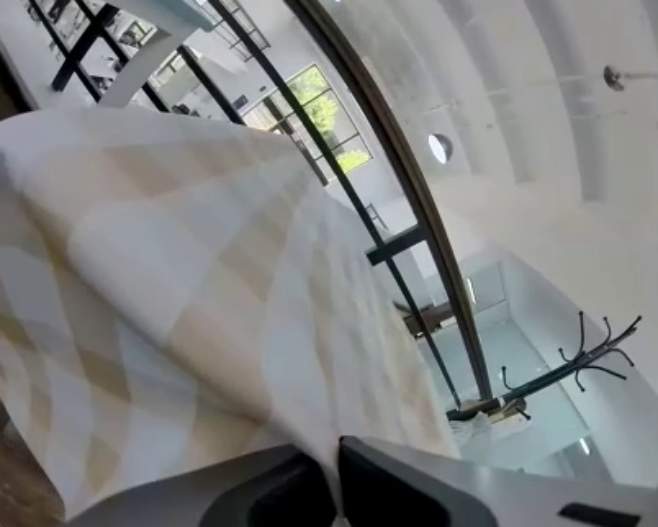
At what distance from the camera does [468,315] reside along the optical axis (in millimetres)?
945

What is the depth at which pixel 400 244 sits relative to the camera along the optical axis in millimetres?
893

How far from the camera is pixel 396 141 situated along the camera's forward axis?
0.70 metres

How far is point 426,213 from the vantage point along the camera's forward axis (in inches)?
31.06

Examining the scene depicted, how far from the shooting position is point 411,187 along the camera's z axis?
2.507 ft
